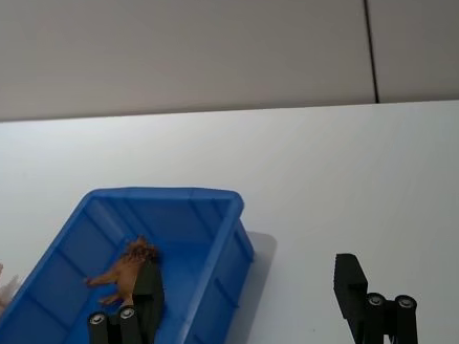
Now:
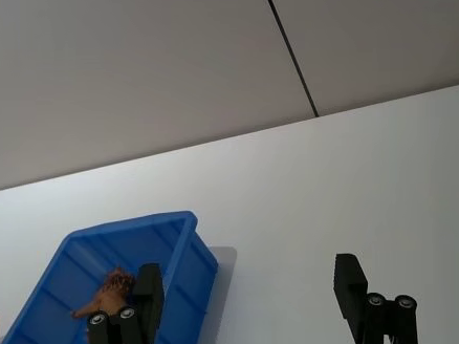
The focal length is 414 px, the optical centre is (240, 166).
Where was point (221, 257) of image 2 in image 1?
[258, 245]
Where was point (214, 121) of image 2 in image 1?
[261, 87]
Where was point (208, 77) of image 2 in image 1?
[265, 37]
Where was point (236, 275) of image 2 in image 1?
[274, 269]
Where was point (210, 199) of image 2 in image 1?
[249, 176]
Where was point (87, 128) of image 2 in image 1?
[118, 72]
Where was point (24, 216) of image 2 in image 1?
[38, 156]
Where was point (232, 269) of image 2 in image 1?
[270, 260]
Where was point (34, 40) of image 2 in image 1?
out of view
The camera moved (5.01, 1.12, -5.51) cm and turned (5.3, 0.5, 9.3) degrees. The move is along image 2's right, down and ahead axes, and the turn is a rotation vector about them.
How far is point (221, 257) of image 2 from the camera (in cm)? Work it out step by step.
In image 1: (258, 245)
Lens distortion: small
With the camera's turn undone = (258, 245) rotated by (-5.3, -0.5, -9.3) degrees = (271, 282)
Disparity in x = 271 - 221 = 50 px
Pixels from centre = 271 - 240 = 31 px
Depth = (focal length * move right - pixels from centre * move ahead) / disparity = (414 * 5.01 - 31 * (-5.51)) / 50 = (2074.14 - (-170.81)) / 50 = 2244.95 / 50 = 44.9 cm
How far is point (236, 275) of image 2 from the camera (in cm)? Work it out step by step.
In image 1: (274, 269)
Lens distortion: small
With the camera's turn undone = (274, 269) rotated by (-5.3, -0.5, -9.3) degrees = (291, 304)
Disparity in x = 291 - 236 = 55 px
Pixels from centre = 291 - 240 = 51 px
Depth = (focal length * move right - pixels from centre * move ahead) / disparity = (414 * 5.01 - 51 * (-5.51)) / 55 = (2074.14 - (-281.01)) / 55 = 2355.15 / 55 = 42.8 cm
